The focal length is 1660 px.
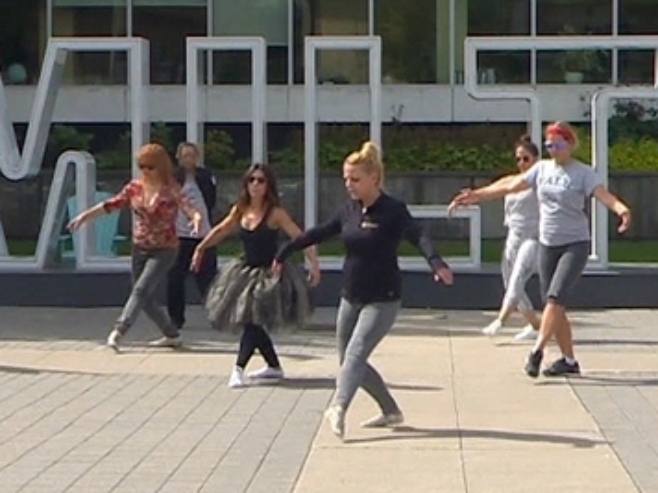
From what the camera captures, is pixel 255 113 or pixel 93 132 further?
pixel 93 132

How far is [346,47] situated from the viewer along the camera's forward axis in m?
17.6

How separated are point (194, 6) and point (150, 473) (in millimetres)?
22508

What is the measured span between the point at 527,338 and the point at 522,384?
2.55 metres

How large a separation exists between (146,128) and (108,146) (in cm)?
1398

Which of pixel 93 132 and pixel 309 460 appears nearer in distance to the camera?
pixel 309 460

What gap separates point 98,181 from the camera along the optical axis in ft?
88.7

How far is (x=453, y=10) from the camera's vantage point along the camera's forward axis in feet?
99.8

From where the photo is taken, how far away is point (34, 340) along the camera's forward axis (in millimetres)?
14911

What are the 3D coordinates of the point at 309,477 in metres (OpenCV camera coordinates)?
(-0.10, 1.23, 8.81)

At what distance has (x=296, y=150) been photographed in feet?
98.5

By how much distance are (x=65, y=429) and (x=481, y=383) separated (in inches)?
131

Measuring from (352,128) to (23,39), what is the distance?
6392mm

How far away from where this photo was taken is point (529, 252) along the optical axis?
14.0 meters

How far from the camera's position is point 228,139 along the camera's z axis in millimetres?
29857

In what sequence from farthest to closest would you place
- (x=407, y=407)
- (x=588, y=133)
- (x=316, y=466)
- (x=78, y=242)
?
(x=588, y=133) → (x=78, y=242) → (x=407, y=407) → (x=316, y=466)

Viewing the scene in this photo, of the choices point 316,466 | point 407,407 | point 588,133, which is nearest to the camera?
point 316,466

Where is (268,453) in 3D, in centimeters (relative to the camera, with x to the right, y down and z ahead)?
(-34, 118, 950)

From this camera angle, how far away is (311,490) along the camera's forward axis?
334 inches

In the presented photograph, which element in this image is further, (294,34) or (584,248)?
(294,34)

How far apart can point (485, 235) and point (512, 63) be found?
4.18 meters

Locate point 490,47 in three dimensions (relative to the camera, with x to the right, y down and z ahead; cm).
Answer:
(170, -210, 1735)

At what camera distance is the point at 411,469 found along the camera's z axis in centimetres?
901
